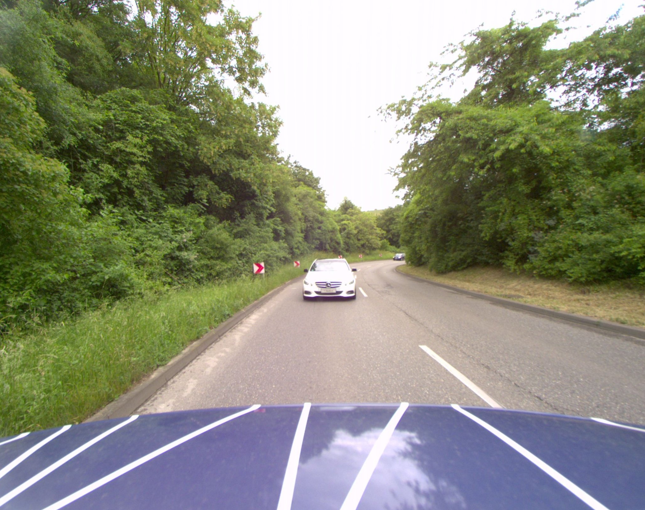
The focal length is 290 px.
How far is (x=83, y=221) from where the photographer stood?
4.62m

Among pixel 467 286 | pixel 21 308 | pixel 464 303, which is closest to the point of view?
pixel 21 308

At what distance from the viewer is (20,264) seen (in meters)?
4.26

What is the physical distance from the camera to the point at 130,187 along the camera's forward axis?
8441 millimetres

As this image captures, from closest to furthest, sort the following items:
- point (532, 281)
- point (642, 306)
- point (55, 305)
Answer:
point (55, 305) → point (642, 306) → point (532, 281)

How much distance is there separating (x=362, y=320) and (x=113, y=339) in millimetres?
5461

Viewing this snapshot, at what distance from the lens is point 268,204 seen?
62.8 feet

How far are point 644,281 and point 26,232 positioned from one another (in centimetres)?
1196

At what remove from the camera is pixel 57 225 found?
14.4ft

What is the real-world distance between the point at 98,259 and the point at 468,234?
17.2 meters

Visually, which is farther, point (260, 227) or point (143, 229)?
point (260, 227)

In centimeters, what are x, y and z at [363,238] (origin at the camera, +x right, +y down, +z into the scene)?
(805, -324, 5899)

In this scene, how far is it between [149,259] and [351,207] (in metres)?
57.6

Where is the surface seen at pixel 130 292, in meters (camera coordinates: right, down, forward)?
(-4.94, 0.95, 7.06)

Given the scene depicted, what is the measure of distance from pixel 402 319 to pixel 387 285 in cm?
811

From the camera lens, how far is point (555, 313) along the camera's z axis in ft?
23.5

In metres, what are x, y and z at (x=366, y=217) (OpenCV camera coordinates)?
(9.30, -8.07, 63.31)

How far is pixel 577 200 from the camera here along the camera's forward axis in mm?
9644

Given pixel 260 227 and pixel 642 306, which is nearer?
pixel 642 306

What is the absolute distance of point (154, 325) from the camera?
448cm

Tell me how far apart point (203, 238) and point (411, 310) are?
921cm

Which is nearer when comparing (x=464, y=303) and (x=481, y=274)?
(x=464, y=303)

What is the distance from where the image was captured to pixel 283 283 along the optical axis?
1482 cm
